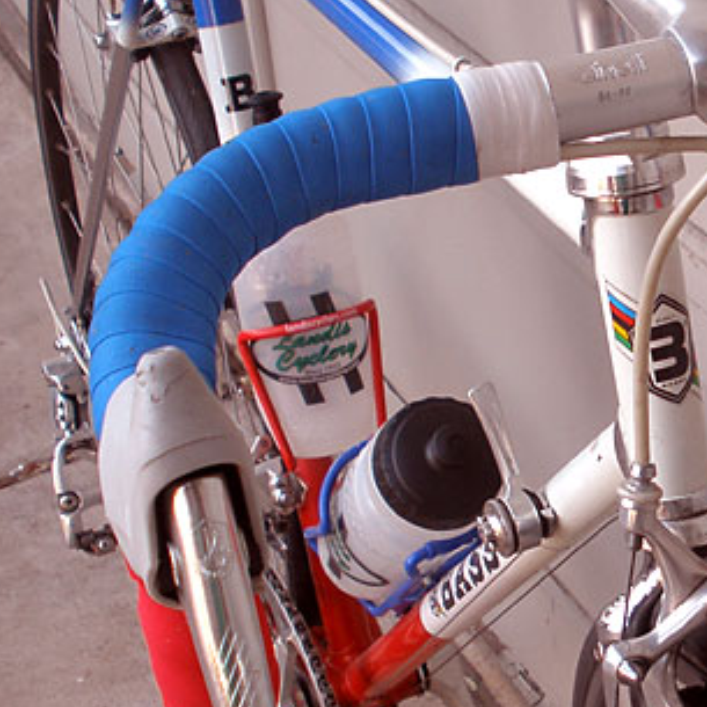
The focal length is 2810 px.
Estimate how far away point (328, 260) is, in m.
1.762
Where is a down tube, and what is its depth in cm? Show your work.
Pixel: (497, 573)
Edge pixels: (355, 694), (620, 462)
Apparent size = √((620 − 355)² + (694 − 462)²) = 352 px
True size ≈ 19.3 cm
Depth = focal length × true size / apparent size = 2810 × 19.3 / 352 = 154.1 cm
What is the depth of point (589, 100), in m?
1.028
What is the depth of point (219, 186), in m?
1.019
